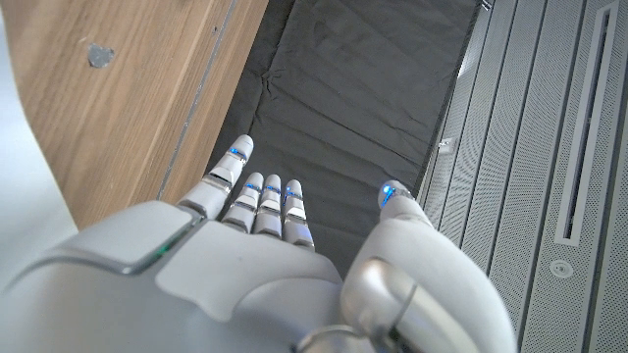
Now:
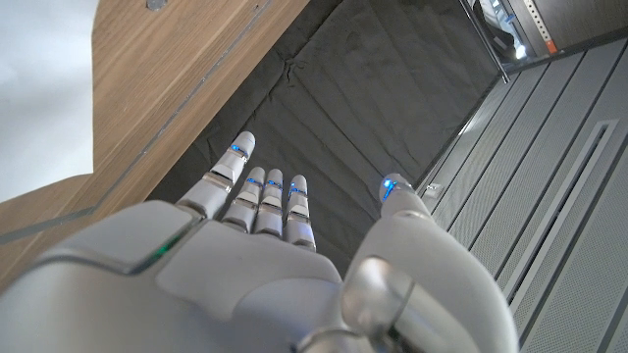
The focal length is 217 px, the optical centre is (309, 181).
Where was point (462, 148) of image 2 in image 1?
[462, 93]
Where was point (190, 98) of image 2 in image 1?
[179, 148]
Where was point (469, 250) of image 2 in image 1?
[505, 192]
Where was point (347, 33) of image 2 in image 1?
[313, 25]
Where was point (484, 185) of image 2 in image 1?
[498, 121]
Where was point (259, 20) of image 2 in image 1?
[222, 43]
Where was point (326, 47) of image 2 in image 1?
[296, 47]
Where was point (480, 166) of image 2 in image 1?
[486, 103]
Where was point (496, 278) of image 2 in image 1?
[545, 211]
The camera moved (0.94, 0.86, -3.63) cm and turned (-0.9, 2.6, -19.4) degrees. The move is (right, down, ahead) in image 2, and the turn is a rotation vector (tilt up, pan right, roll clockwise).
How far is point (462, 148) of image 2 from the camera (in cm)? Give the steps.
In image 1: (462, 93)
Lens distortion: small, but non-square pixels can throw off triangulation
Depth by eye ≈ 197.2 cm
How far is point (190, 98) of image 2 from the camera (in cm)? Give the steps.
In image 1: (179, 148)
Lens distortion: small
With the camera's turn undone = (179, 148) rotated by (0.9, -2.6, 19.4) degrees = (185, 99)
Parallax in x = 185 - 190 = -5 px, too small to triangulate
Depth by eye ≈ 39.6 cm
